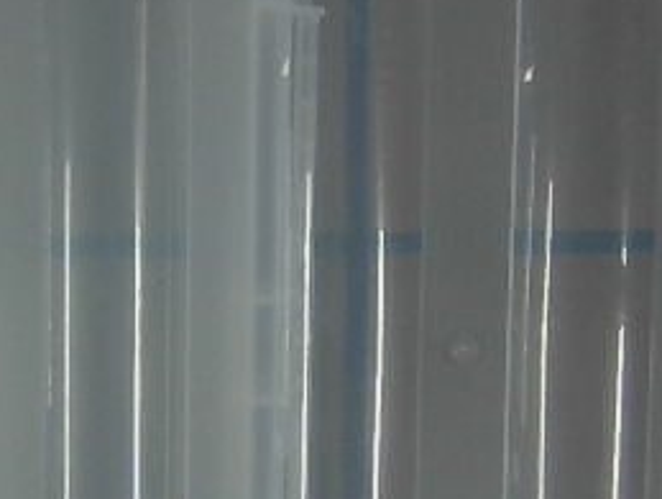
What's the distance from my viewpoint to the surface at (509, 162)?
Its depth is about 19.7 inches.

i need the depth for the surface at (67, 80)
The surface at (67, 80) sits about 18.3 inches away.

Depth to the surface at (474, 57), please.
Looks like 19.4 inches.

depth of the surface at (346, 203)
I'd say 19.4 inches.

